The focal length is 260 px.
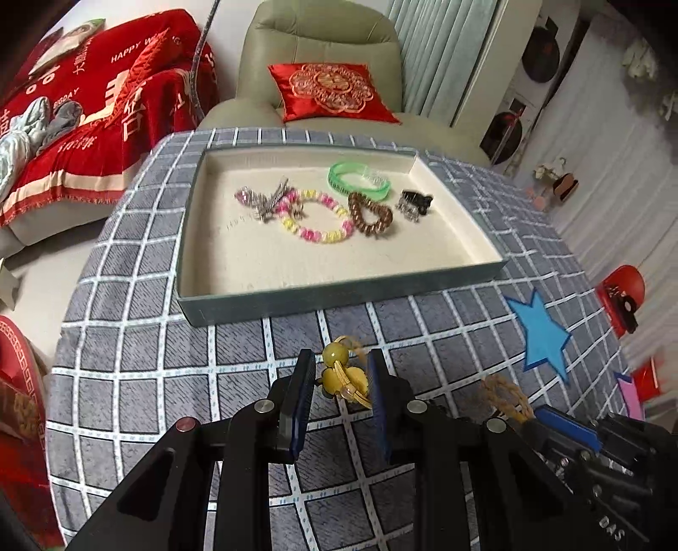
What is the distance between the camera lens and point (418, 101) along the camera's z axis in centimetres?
102.1

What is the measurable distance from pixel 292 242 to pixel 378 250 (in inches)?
3.04

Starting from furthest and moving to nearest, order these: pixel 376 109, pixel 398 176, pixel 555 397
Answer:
pixel 376 109, pixel 398 176, pixel 555 397

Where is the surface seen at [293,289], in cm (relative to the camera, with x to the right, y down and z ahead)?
(-2.9, 0.0, 15.4)

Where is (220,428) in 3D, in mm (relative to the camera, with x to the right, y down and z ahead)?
(-41, 47, 72)

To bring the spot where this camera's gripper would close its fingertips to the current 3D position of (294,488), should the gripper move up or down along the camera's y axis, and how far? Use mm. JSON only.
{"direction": "down", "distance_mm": 77}

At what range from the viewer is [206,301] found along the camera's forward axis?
138 mm

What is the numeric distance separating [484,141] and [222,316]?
1919mm

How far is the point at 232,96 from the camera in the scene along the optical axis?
109.8 cm

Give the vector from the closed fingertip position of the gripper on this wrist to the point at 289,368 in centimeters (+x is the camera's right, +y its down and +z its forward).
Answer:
(-3.3, 1.5, 2.9)

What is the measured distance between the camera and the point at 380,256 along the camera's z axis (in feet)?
0.762

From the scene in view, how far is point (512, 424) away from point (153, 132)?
3.106ft

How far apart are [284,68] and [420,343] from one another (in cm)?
106.0

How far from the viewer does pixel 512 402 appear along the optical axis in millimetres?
128

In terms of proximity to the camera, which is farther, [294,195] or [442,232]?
[442,232]

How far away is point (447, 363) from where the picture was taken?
0.185 metres

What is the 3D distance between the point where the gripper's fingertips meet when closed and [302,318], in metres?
0.061

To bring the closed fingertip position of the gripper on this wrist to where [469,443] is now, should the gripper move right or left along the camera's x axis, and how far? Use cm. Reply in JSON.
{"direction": "right", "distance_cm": 3.9}

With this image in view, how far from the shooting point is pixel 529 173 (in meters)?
1.757

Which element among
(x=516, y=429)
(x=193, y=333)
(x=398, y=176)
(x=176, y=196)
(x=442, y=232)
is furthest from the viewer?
(x=398, y=176)

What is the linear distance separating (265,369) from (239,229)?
5.02 inches

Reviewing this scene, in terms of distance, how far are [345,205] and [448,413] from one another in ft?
0.715

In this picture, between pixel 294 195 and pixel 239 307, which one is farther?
pixel 294 195

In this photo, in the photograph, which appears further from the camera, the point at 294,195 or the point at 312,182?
the point at 312,182

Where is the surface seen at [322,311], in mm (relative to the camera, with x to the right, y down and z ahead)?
(-14, 16, 189)

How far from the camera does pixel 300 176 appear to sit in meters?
0.286

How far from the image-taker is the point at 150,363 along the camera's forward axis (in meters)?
0.136
